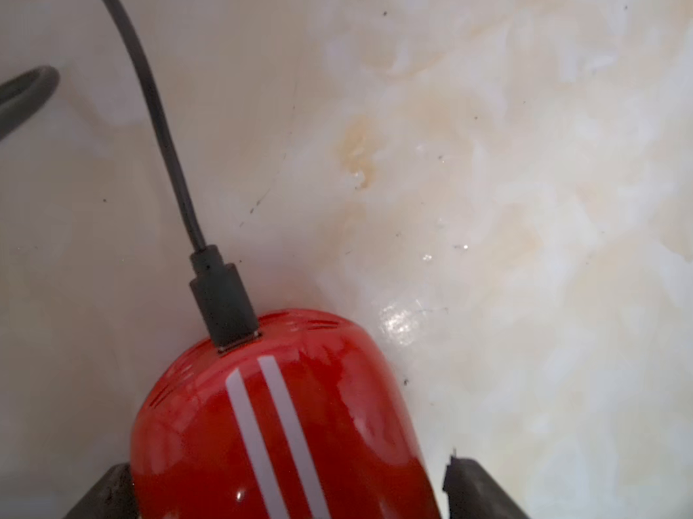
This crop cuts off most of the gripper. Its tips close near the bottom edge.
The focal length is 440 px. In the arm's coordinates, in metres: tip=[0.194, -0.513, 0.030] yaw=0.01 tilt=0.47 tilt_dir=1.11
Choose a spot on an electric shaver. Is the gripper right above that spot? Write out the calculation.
Electric shaver: at (286, 481)
Spot straight below the gripper: (286, 495)
Error right in the picture ≈ -0.005 m
Error up in the picture ≈ 0.016 m
Picture right, in the arm's axes = (cos(yaw), sin(yaw)) = (cos(0.01), sin(0.01)) = (1.000, 0.010)
Picture up, in the arm's axes = (-sin(yaw), cos(yaw)) = (-0.010, 1.000)
Move = error right * picture right + error up * picture up = -0.005 * (1.000, 0.010) + 0.016 * (-0.010, 1.000) = (-0.005, 0.016) m
Target = tip + move = (0.194, -0.513) + (-0.005, 0.016) = (0.189, -0.497) m
Length of the move = sqrt((-0.005)^2 + 0.016^2) = 0.017 m
Lined up (within 0.02 m)? 0.017 < 0.02, so yes
